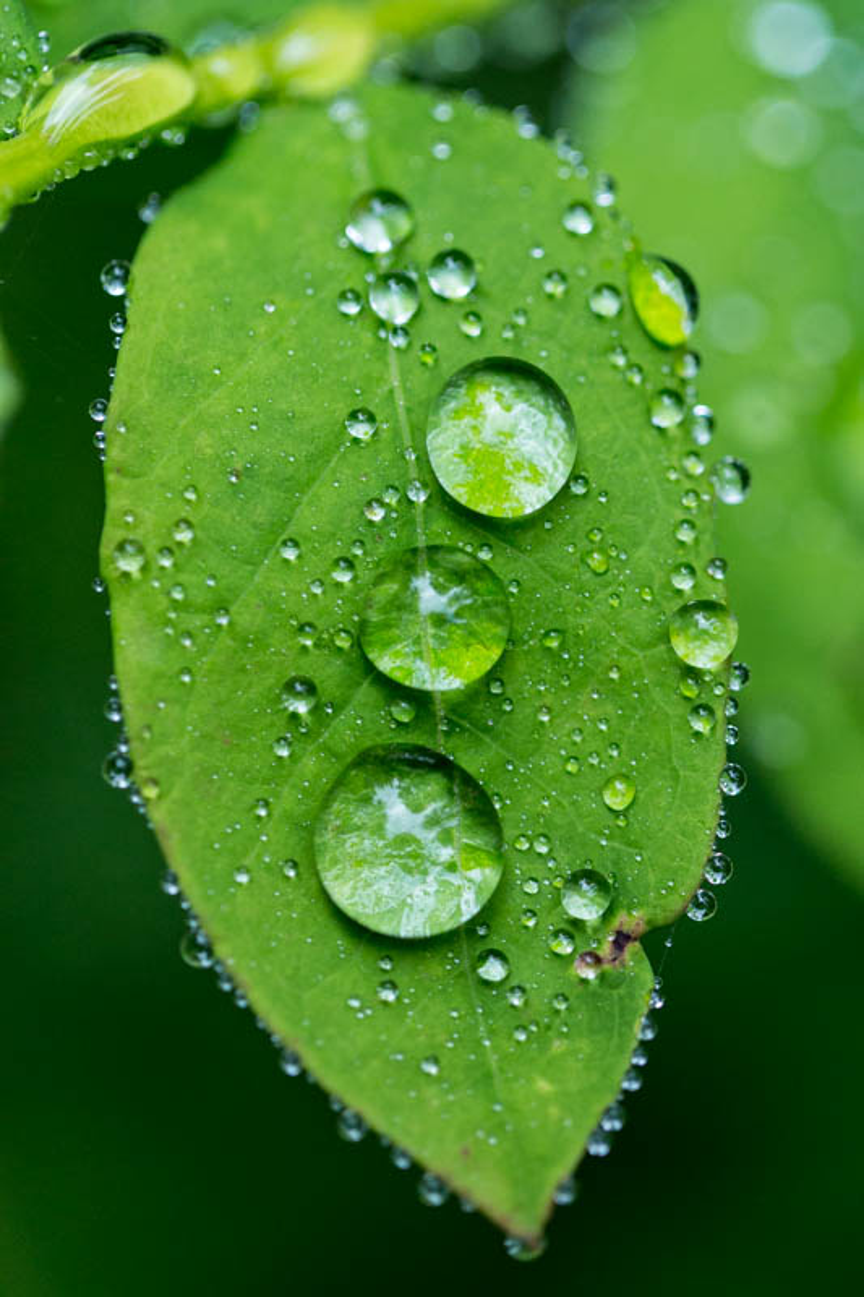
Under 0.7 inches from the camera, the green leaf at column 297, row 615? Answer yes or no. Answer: no
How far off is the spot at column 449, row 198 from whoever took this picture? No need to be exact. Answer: about 2 inches
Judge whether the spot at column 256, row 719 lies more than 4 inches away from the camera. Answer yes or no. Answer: no
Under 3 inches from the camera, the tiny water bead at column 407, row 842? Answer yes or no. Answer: yes
